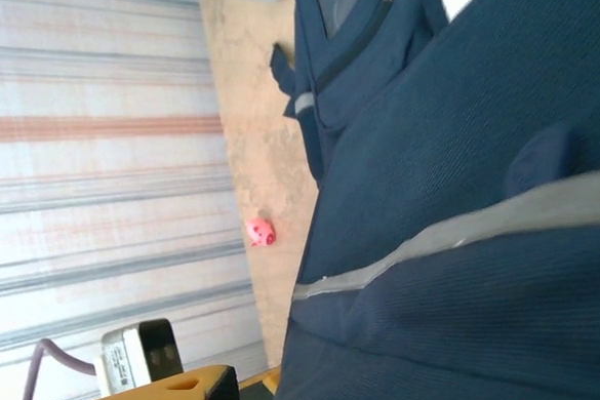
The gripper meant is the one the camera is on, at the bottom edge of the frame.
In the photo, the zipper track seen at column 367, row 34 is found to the right of the gripper.
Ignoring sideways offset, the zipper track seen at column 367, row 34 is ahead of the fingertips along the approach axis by 7.2 inches.
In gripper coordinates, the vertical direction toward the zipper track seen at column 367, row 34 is up.
